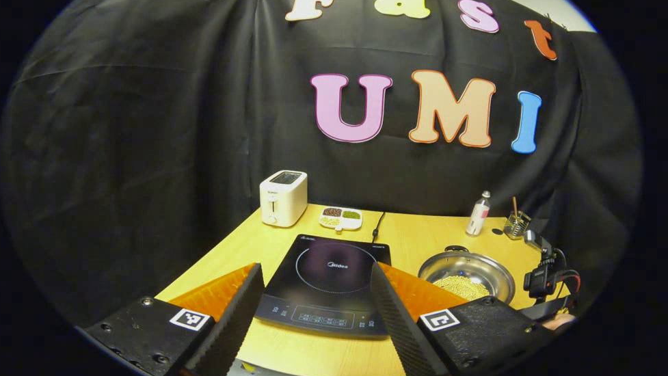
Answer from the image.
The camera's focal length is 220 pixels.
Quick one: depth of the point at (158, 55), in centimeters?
Measured from the camera, the point at (158, 55) is 37.4 cm away.
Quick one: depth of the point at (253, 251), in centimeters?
Measured from the camera, the point at (253, 251) is 56.9 cm away.
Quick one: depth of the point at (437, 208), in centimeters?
Measured from the camera, the point at (437, 208) is 82.9 cm away.
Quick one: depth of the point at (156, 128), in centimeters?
Measured from the camera, the point at (156, 128) is 47.8 cm away.
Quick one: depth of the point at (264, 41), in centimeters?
Measured from the camera, the point at (264, 41) is 69.1 cm away.
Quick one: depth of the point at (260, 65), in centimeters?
Measured from the camera, the point at (260, 65) is 74.3 cm away.
